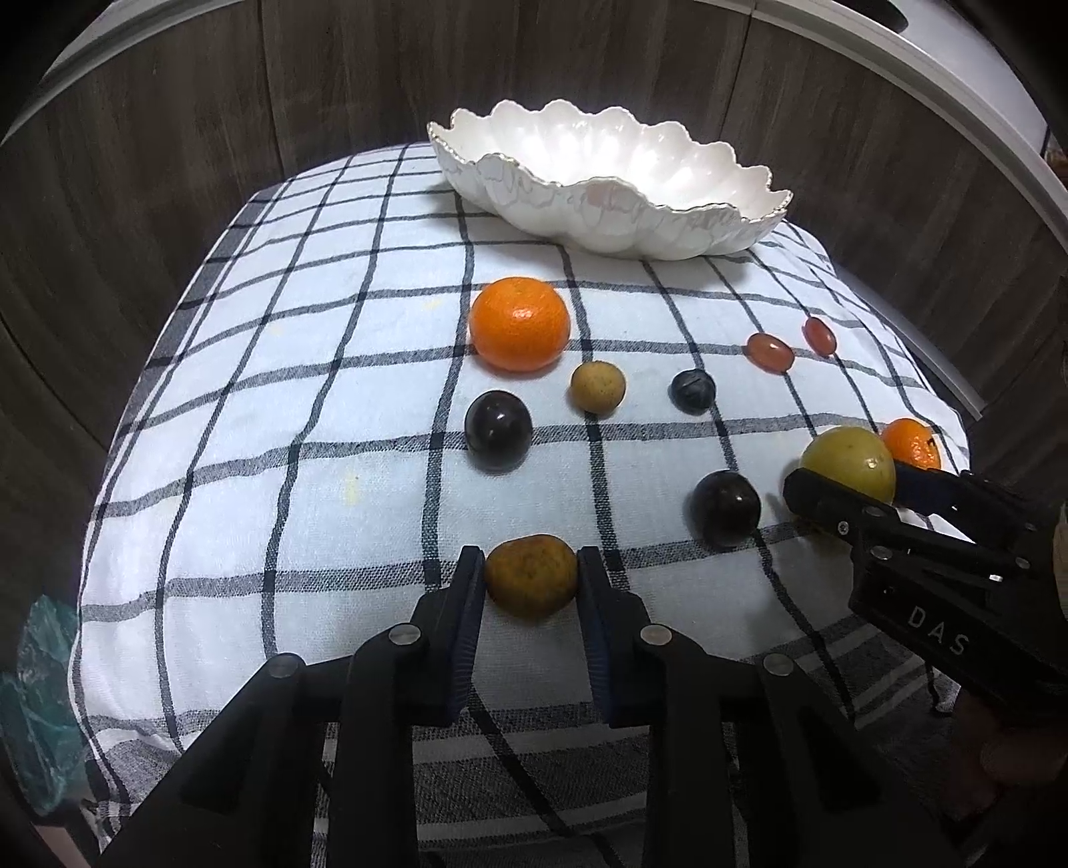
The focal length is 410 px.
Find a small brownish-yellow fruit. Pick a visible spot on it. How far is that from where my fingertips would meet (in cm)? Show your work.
Where the fingertips would meet: pixel (526, 560), depth ≈ 13.1 cm
Small brownish-yellow fruit: pixel (530, 580), depth ≈ 10.6 cm
Ahead = object depth − fingertip depth = 10.6 − 13.1 = -2.5 cm
Right of the fingertips ≈ 0.1 cm
Down from the fingertips ≈ -0.1 cm
Straight-line distance = √(ahead² + right² + down²) = √((-2.5)² + 0.1² + (-0.1)²) = 2.5 cm
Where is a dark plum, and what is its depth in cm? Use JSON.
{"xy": [725, 507], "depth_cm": 13.2}
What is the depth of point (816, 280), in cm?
26.5
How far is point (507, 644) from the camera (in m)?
0.12
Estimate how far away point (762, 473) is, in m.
0.16
